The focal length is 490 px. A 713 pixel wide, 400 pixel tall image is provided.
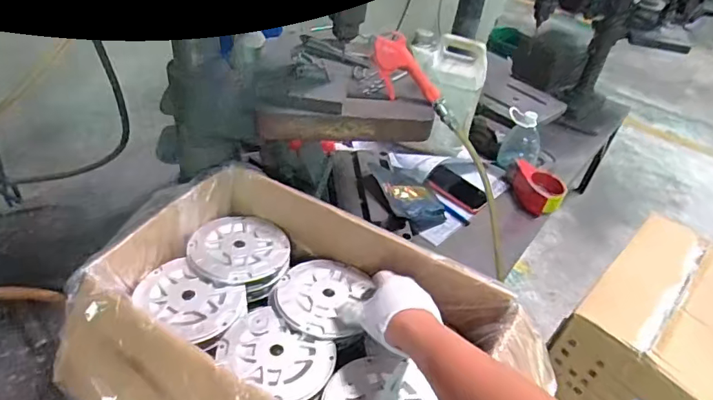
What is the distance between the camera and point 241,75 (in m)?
0.783

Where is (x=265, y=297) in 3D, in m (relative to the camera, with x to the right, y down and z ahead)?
(-0.127, 0.136, 0.687)

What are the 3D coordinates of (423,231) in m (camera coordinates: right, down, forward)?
(0.135, 0.064, 0.992)

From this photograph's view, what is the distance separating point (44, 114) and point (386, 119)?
30.36 inches

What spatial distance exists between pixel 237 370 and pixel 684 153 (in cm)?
243.0

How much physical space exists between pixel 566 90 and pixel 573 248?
59.8 cm

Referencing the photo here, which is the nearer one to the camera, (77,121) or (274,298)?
(274,298)

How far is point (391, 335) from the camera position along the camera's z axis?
1.641 ft

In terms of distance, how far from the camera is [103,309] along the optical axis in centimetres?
52.6

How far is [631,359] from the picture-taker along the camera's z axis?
83.7cm

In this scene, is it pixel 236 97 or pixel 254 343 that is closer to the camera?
pixel 254 343

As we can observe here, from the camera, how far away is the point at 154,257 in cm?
64.6

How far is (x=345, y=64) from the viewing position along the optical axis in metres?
0.743

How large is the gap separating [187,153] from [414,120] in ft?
1.173

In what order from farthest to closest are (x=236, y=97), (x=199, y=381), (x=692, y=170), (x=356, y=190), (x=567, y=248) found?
(x=692, y=170) → (x=567, y=248) → (x=356, y=190) → (x=236, y=97) → (x=199, y=381)

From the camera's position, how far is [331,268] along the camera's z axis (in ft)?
2.273

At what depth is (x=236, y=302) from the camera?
0.625 metres

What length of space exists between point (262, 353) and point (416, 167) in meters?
0.612

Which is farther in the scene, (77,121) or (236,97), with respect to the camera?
(77,121)

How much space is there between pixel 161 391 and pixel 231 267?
186 millimetres

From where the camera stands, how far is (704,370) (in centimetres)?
95.2

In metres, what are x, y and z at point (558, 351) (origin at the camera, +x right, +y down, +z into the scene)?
(0.385, 0.288, 0.938)

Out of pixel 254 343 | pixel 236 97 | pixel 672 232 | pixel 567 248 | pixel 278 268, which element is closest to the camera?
pixel 254 343
